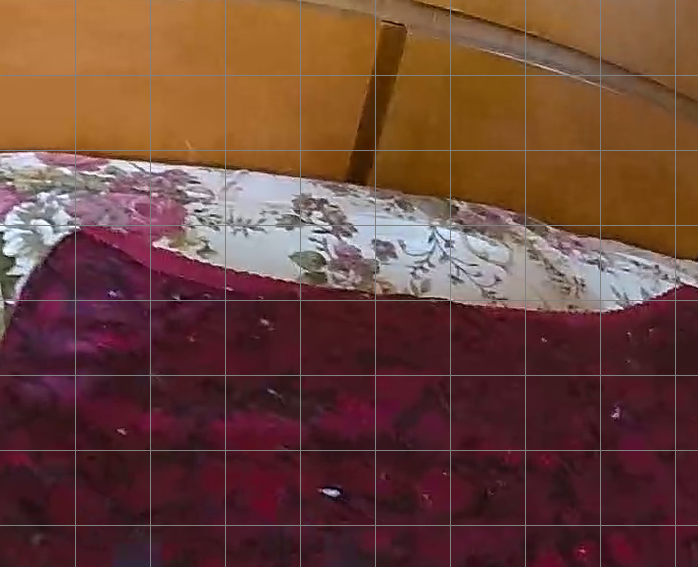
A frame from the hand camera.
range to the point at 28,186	36.1 cm.
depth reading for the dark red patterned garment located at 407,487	19.0 cm.
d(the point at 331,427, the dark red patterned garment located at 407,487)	3.1 cm.
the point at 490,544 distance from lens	17.9 cm.
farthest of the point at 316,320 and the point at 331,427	The point at 316,320.
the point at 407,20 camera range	43.9 cm.
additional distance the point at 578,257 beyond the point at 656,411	20.4 cm.
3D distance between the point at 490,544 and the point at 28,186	33.8 cm.
